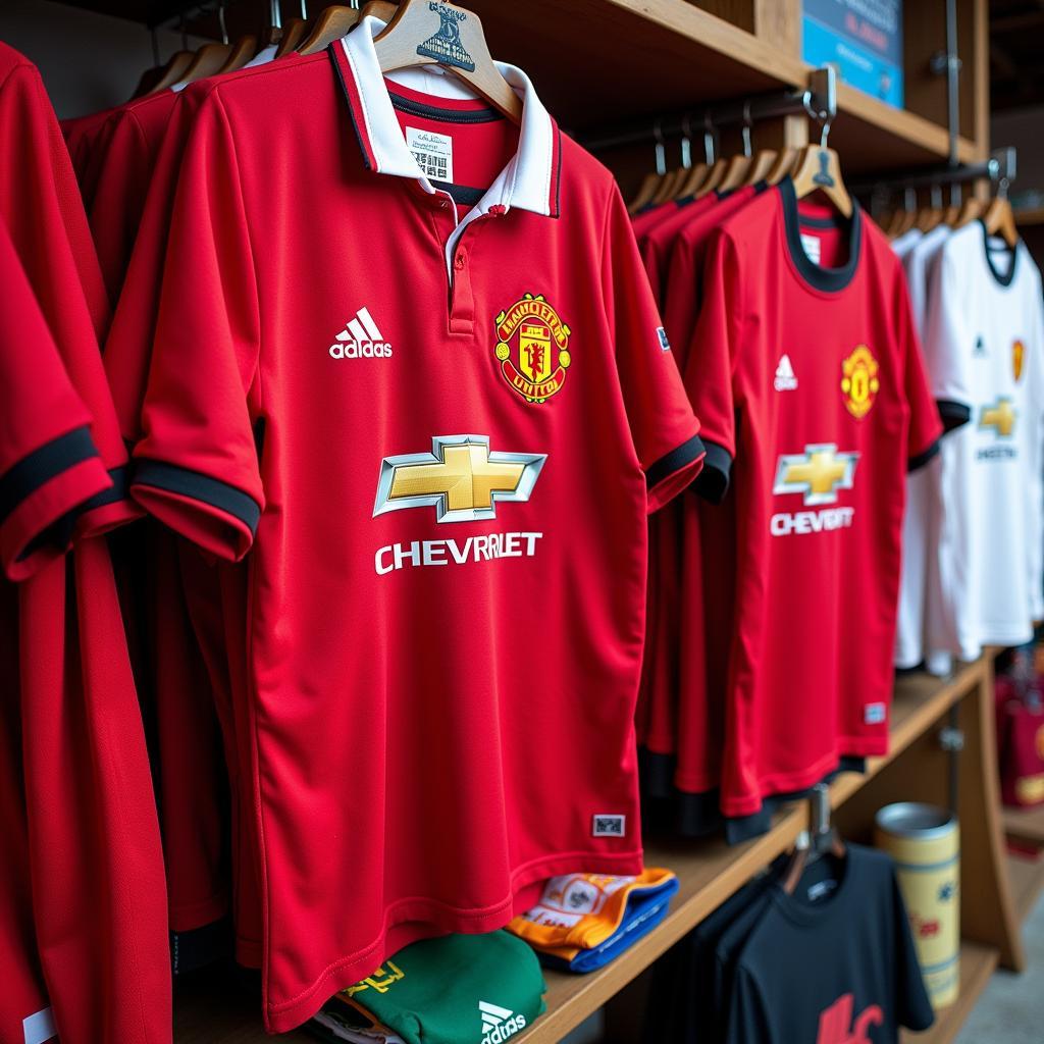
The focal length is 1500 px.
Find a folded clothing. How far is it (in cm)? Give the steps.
Pixel: (595, 917)
Edge pixels: (526, 940), (677, 887)
Size in pixels = sqrt((677 - 526)**2 + (940 - 887)**2) = 160 px
Actual size ~ 15.4 cm
Distance from the camera = focal length * actual size / size in pixels = 1500 * 15.4 / 160 = 144.4 cm
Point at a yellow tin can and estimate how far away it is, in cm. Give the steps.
Pixel: (928, 887)
Edge pixels: (911, 801), (949, 1002)
Size in pixels = sqrt((949 - 911)**2 + (1002 - 801)**2) = 205 px
Actual size ~ 30.4 cm
Distance from the camera = focal length * actual size / size in pixels = 1500 * 30.4 / 205 = 222.4 cm
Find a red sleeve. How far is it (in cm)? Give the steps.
Pixel: (204, 357)
Edge pixels: (201, 545), (213, 94)
Size in pixels = sqrt((213 - 201)**2 + (545 - 94)**2) = 451 px
Actual size ~ 33.4 cm
Distance from the camera = focal length * actual size / size in pixels = 1500 * 33.4 / 451 = 111.1 cm
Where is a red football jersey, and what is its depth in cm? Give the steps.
Pixel: (419, 493)
Edge pixels: (367, 18), (448, 925)
Size in pixels = sqrt((448 - 367)**2 + (925 - 18)**2) = 911 px
Actual size ~ 77.1 cm
Distance from the camera = focal length * actual size / size in pixels = 1500 * 77.1 / 911 = 126.9 cm
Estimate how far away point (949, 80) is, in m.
2.250
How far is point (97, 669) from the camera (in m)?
1.119
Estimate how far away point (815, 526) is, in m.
1.674
